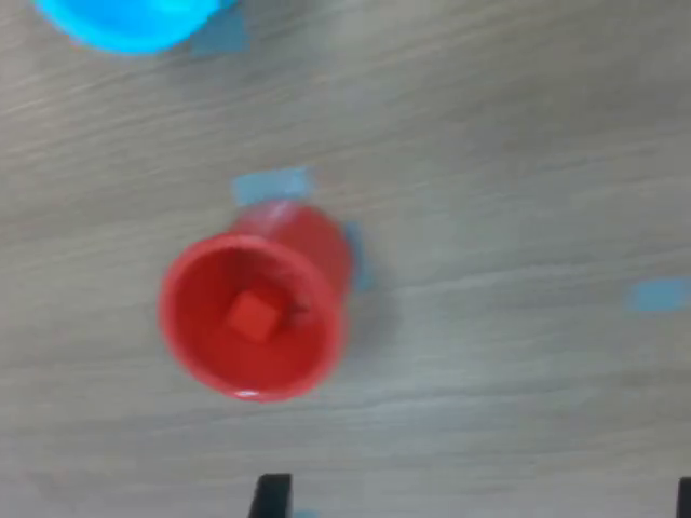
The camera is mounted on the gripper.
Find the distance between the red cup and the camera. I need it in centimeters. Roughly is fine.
Roughly 37cm.
